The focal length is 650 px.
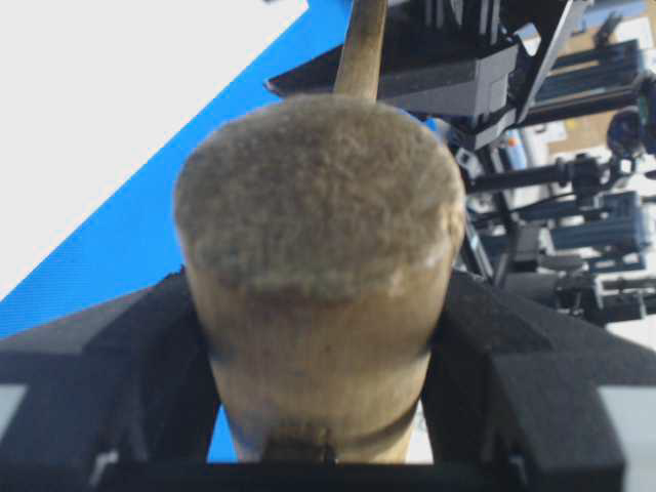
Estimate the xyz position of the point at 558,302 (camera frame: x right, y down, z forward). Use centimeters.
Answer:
(26.6, 6.5, 71.6)

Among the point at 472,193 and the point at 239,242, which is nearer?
the point at 239,242

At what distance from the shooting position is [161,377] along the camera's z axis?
0.107 m

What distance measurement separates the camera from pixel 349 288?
0.078 m

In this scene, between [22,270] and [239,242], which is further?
[22,270]

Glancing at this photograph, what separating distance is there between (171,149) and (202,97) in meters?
0.049

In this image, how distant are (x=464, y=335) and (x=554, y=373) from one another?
21mm

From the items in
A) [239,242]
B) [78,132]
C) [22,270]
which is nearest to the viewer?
[239,242]

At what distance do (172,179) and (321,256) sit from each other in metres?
0.330

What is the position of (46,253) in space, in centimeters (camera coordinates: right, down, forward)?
(-13.0, 0.5, 31.5)

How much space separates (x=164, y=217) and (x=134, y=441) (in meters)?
0.298

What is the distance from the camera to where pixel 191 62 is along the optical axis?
0.422 meters

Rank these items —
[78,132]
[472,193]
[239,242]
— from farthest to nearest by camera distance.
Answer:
1. [472,193]
2. [78,132]
3. [239,242]

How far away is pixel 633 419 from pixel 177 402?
7.7 centimetres

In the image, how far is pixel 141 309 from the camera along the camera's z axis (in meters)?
0.115

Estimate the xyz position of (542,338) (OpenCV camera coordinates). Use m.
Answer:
(0.034, 0.014, 0.098)

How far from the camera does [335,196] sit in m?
0.085

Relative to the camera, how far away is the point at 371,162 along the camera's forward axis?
8.9 cm

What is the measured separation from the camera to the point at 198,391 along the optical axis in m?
0.131

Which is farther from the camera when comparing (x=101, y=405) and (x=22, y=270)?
(x=22, y=270)

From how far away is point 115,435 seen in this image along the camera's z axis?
91 mm

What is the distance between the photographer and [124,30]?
14.75 inches
